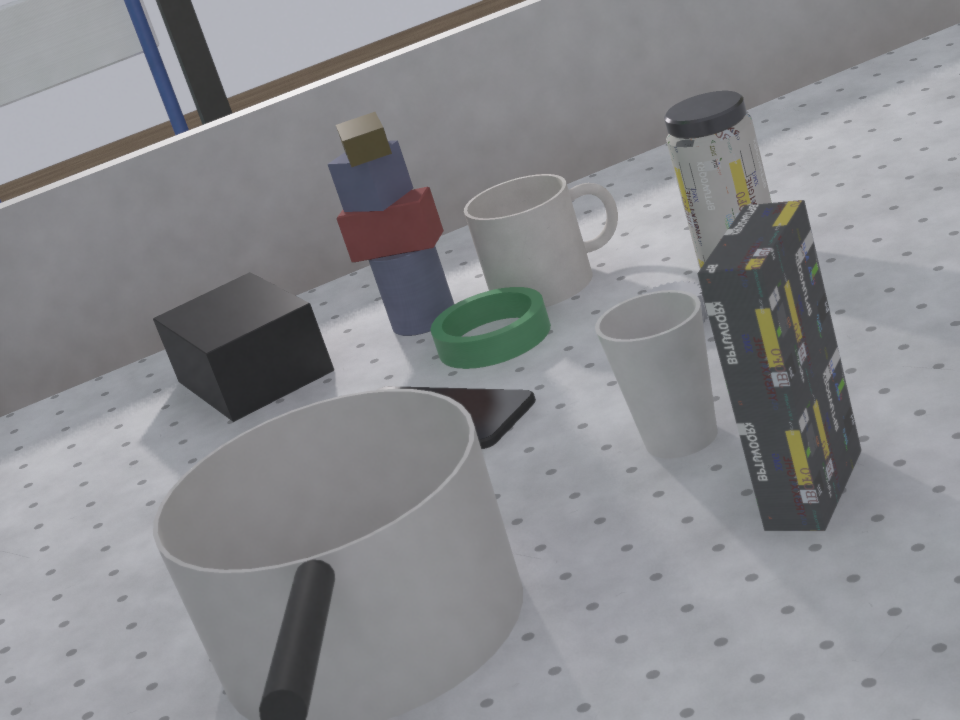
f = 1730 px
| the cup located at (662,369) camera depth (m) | 1.12 |
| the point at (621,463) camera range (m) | 1.17 |
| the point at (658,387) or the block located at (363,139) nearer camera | point at (658,387) |
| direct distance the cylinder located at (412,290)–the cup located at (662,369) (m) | 0.38 |
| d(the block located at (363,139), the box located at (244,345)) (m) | 0.19 |
